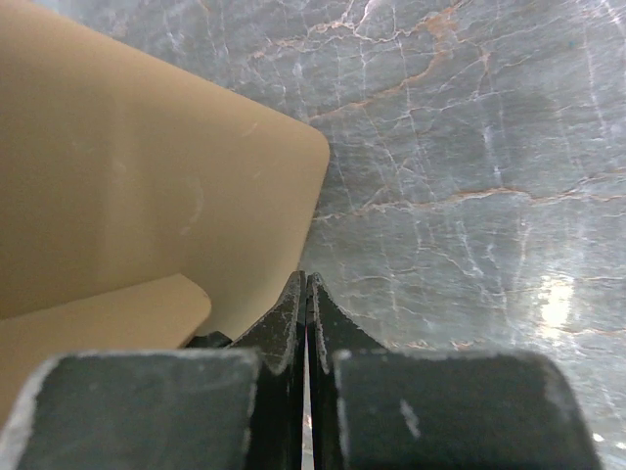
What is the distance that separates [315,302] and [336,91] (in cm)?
10.8

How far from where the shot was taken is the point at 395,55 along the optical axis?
0.16m

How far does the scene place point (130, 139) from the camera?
92 millimetres

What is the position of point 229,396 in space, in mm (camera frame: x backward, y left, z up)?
(-32, 7, -13)

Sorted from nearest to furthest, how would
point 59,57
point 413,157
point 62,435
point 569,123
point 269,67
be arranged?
point 62,435 < point 59,57 < point 569,123 < point 413,157 < point 269,67

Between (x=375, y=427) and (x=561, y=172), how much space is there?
148mm

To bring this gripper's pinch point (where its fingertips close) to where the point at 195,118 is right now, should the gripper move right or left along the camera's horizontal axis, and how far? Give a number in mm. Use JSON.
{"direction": "left", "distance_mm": 31}

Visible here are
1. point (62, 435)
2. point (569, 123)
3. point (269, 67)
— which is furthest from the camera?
point (269, 67)

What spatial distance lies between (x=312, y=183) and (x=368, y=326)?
72 millimetres

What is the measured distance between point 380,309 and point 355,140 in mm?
79

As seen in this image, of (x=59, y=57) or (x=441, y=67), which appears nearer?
(x=59, y=57)

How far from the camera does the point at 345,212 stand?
0.595ft

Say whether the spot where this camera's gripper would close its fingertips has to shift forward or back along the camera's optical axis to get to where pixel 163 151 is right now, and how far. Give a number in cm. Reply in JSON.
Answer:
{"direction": "back", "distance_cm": 4.8}

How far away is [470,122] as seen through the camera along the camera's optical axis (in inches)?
6.05

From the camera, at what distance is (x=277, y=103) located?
7.53 inches

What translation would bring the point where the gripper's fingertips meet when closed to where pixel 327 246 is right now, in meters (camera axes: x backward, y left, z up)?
(-0.038, -0.010, 0.013)

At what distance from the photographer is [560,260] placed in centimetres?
14.5

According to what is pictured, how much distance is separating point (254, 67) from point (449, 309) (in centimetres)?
15.0

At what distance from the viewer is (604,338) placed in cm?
14.2

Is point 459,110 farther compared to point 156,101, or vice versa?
point 459,110

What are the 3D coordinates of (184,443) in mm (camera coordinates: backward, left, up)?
(-29, 10, -16)

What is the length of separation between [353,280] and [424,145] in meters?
0.07

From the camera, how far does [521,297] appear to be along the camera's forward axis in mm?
152

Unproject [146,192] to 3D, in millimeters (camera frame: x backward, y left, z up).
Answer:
(-101, 44, 12)

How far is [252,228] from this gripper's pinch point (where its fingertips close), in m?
0.03

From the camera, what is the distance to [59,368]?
3.3 centimetres

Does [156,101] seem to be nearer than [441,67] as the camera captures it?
Yes
